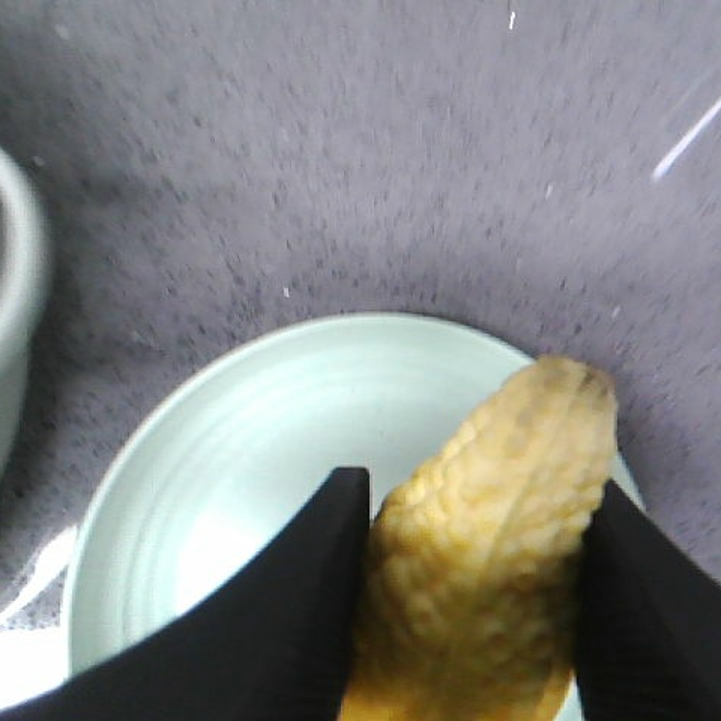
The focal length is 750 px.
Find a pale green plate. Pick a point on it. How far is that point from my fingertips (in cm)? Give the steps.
Where the fingertips would meet: at (472, 524), depth ≈ 12.0 cm
Pale green plate: at (370, 391), depth ≈ 27.9 cm
Ahead = object depth − fingertip depth = 27.9 − 12.0 = 15.9 cm
Right of the fingertips ≈ -3.8 cm
Down from the fingertips ≈ -1.0 cm
Straight-line distance = √(ahead² + right² + down²) = √(15.9² + (-3.8)² + (-1.0)²) = 16.4 cm
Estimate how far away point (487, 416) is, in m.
0.110
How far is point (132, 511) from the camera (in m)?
0.251
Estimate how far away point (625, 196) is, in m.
0.340
